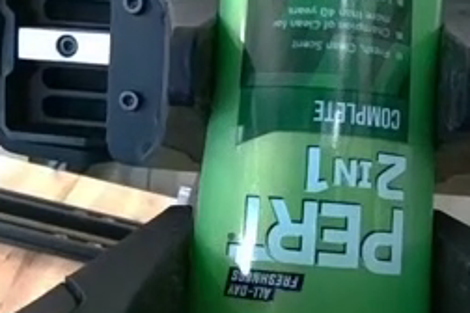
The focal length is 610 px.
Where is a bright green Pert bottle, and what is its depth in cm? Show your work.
Pixel: (312, 222)
Edge pixels: (204, 164), (432, 174)
Size in pixels = sqrt((432 - 204)^2 + (174 - 164)^2) = 228 px
Actual size: about 3.7 cm
Depth = focal length * actual size / size in pixels = 610 * 3.7 / 228 = 9.9 cm
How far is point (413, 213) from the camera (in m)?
0.095
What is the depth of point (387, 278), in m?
0.091
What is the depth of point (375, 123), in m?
0.094
